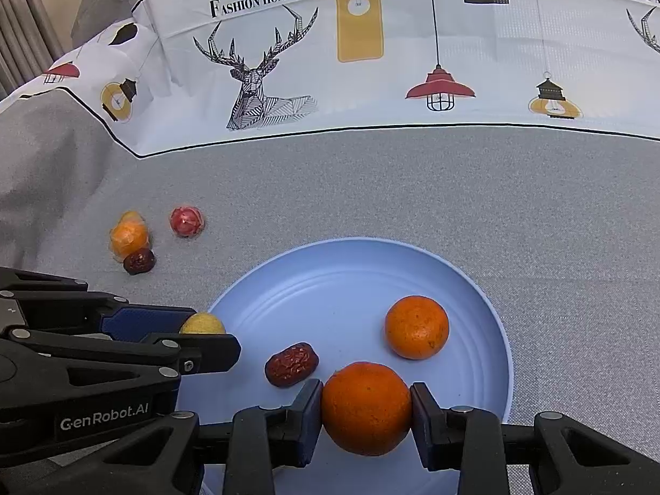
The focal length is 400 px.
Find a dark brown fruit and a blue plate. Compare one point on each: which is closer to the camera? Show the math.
Dark brown fruit: pixel (297, 362), depth ≈ 23.8 cm
Blue plate: pixel (330, 293), depth ≈ 28.1 cm
Compare the depths: 23.8 < 28.1
Answer: dark brown fruit
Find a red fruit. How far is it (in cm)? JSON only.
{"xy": [187, 221], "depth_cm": 34.3}
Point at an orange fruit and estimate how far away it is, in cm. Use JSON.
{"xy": [366, 407], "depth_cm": 12.7}
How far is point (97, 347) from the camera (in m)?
0.115
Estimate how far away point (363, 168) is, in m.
0.377
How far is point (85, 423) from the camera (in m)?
0.089
